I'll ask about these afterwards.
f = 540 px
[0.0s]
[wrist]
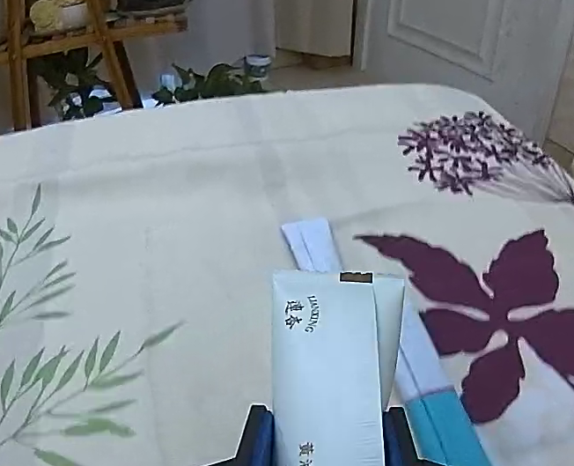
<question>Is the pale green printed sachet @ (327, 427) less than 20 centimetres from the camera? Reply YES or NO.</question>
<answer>YES</answer>
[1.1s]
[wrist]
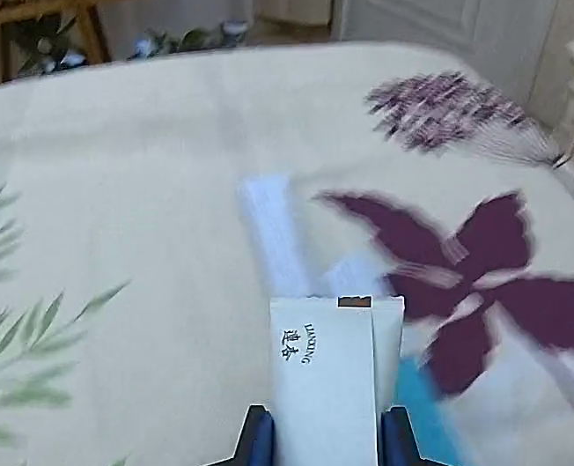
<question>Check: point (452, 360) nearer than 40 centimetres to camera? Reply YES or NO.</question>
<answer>YES</answer>
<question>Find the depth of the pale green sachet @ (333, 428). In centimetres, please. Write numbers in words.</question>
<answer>eleven centimetres</answer>
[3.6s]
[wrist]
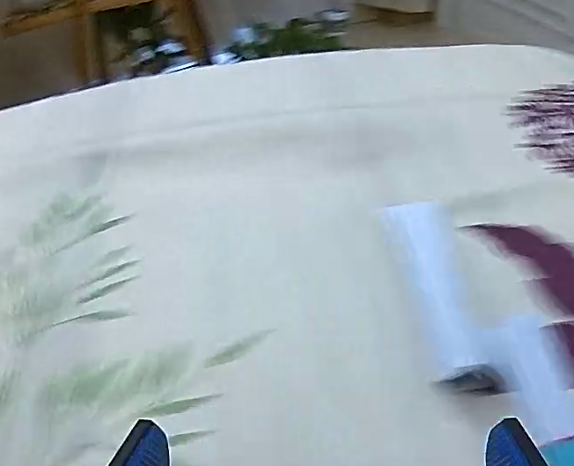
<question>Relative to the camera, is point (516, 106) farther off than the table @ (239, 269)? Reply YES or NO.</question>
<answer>YES</answer>
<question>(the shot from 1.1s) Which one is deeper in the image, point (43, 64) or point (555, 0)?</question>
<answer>point (555, 0)</answer>
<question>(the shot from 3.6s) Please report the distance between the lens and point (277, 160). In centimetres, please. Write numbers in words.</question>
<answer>twenty-six centimetres</answer>
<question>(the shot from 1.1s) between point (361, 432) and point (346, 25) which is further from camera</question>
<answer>point (346, 25)</answer>
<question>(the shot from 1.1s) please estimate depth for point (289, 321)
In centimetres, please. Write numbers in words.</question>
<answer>fourteen centimetres</answer>
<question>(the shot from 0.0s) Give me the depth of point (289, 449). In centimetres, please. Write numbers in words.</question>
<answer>eleven centimetres</answer>
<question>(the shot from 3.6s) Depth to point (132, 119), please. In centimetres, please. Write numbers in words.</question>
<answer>thirty-one centimetres</answer>
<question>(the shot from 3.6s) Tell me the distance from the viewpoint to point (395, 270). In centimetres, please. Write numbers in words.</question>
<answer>twenty centimetres</answer>
